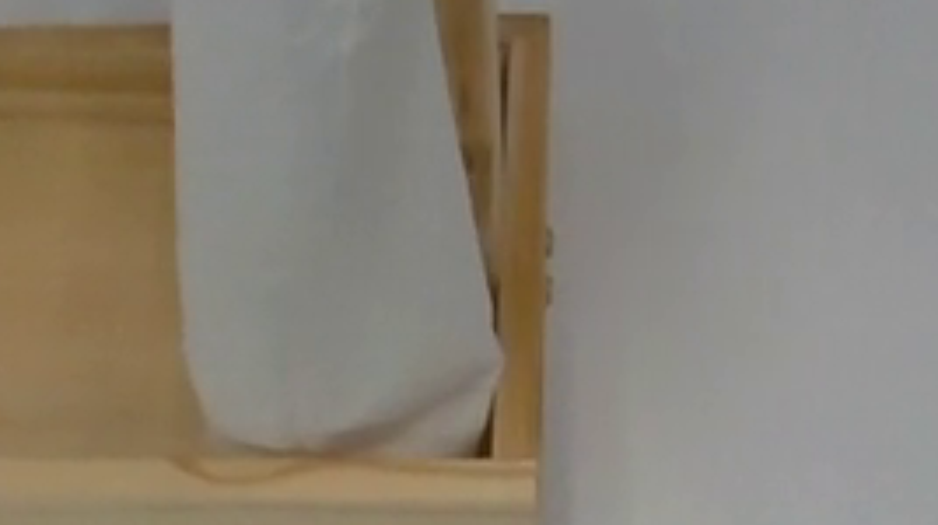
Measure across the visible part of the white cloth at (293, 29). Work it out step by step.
Actual span ~ 5.7 cm
Edges: (178, 34), (437, 25)
Apparent span = sqrt((437 - 178)**2 + (34 - 25)**2) = 259 px
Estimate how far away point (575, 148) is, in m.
0.609
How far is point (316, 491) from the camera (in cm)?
47.0
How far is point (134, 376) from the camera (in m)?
0.554
